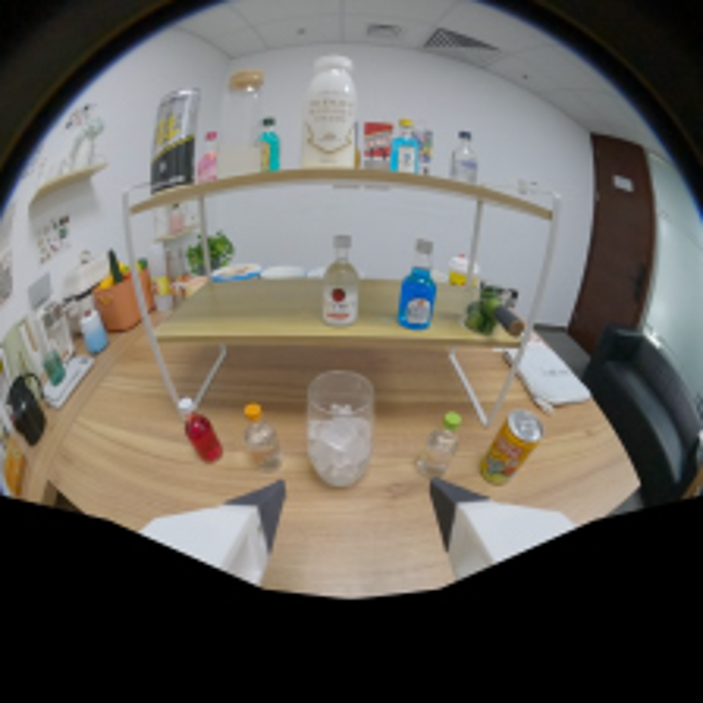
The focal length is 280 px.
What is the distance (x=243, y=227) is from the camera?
71.47 inches

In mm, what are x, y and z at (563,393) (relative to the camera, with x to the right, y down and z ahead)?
(422, 81, 420)

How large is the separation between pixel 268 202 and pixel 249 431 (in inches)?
76.43

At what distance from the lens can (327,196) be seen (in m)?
1.733

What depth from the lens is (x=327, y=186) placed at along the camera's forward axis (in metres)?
1.694

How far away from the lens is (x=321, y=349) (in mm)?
554

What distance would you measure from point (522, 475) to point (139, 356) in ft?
2.589

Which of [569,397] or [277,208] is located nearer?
[569,397]

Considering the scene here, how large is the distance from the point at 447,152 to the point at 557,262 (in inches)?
58.62

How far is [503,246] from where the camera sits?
1.935m

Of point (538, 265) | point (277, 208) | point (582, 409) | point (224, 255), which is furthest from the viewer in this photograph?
point (538, 265)

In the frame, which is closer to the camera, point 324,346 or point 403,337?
point 403,337

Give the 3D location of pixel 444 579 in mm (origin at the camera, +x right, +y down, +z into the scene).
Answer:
(97, 237, 199)

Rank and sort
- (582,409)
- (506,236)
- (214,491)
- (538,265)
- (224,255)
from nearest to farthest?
(214,491)
(582,409)
(224,255)
(506,236)
(538,265)

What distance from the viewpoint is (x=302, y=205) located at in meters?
1.762

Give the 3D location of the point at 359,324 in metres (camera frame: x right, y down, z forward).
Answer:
(0.009, -0.033, 0.311)

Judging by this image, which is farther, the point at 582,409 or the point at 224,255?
the point at 224,255

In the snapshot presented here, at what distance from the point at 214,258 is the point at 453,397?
4.532ft

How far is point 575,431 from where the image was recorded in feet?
1.176

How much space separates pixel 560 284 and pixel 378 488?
288.7 centimetres

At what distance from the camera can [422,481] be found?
1.019 feet

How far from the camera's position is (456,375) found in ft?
1.641

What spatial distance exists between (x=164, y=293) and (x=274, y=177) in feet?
2.253
